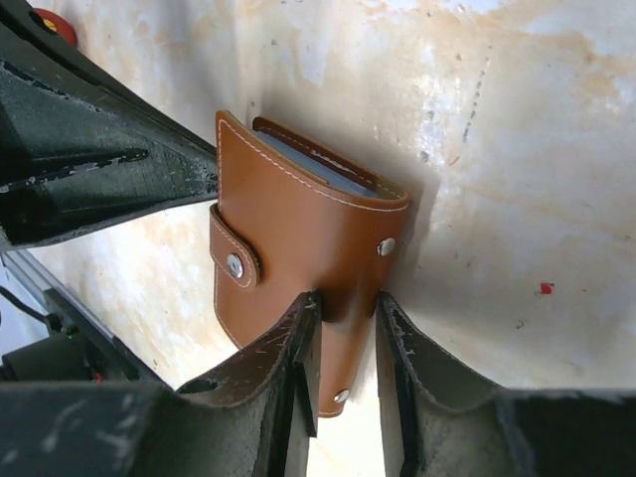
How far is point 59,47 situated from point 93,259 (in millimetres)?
257

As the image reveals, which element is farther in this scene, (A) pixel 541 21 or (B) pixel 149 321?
(B) pixel 149 321

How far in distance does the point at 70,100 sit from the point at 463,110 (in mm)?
122

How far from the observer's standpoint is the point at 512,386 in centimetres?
12.5

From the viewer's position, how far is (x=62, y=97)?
143 millimetres

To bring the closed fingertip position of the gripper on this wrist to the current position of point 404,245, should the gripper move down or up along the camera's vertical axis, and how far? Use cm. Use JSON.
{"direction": "up", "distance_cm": 1.9}

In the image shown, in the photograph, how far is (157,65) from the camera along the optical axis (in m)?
0.21

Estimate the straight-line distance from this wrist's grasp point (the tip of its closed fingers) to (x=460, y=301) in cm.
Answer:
3.9

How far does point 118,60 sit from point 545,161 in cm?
22.3

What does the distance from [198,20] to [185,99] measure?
3.7 cm

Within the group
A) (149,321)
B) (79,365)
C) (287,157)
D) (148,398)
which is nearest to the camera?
(148,398)

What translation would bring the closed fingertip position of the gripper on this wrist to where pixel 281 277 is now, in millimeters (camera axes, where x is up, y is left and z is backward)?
(8, 23, -3)

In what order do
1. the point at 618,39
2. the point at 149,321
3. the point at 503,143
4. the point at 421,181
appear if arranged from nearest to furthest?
the point at 618,39 → the point at 503,143 → the point at 421,181 → the point at 149,321

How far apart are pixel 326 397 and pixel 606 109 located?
13.0 centimetres

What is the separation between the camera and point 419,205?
0.426 ft

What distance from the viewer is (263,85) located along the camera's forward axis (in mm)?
163

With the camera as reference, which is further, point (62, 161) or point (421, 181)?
point (62, 161)

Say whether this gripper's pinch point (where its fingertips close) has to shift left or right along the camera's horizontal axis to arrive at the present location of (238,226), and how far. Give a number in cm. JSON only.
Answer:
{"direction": "left", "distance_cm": 3.9}

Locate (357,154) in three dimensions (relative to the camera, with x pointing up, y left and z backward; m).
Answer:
(0.028, -0.013, -0.141)

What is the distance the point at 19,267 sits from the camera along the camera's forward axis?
1.911 ft

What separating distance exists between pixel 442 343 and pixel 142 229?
212 mm

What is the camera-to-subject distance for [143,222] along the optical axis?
0.28 meters

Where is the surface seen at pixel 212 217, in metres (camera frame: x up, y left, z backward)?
(0.008, 0.040, -0.170)

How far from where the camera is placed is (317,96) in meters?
0.15

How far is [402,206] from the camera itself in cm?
12.4

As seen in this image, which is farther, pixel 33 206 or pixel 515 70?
pixel 33 206

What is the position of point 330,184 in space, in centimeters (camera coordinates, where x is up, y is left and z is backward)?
(1.7, -0.4, -13.7)
